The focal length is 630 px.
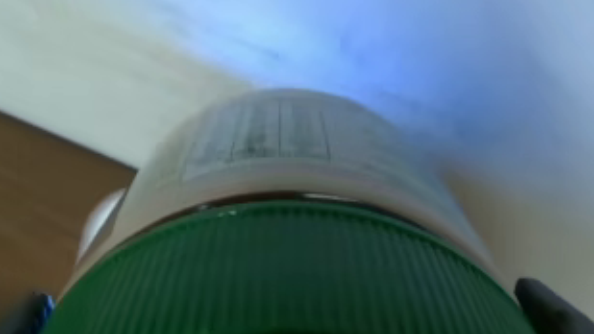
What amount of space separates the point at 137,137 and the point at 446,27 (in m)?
0.186

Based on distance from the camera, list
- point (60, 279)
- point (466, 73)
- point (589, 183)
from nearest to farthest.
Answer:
1. point (466, 73)
2. point (589, 183)
3. point (60, 279)

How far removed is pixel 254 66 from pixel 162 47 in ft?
0.139

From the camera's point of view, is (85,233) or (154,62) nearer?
(154,62)

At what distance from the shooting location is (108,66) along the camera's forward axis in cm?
28.5

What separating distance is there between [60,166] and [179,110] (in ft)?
0.336

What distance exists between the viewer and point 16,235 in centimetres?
33.1

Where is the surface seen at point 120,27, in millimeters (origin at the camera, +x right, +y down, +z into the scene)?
(-76, -60, 259)

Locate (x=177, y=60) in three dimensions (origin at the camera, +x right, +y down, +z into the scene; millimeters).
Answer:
(-52, -46, 265)

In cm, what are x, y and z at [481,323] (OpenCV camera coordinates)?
(2.0, 1.7, 6.9)

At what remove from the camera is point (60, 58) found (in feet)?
0.963

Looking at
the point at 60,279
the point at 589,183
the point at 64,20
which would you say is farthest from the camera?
the point at 60,279

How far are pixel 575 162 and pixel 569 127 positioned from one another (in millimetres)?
19

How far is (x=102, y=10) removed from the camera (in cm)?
25.4

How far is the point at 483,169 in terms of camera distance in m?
0.257

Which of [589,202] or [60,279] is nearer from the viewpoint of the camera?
[589,202]

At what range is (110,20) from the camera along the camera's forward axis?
0.842ft

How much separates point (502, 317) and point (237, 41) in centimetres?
18.7

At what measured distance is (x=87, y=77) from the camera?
29.8cm

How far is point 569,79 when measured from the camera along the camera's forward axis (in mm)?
205

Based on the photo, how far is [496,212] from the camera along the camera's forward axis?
0.906 ft

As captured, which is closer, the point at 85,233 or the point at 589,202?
the point at 589,202

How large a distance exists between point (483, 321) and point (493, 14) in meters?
0.146
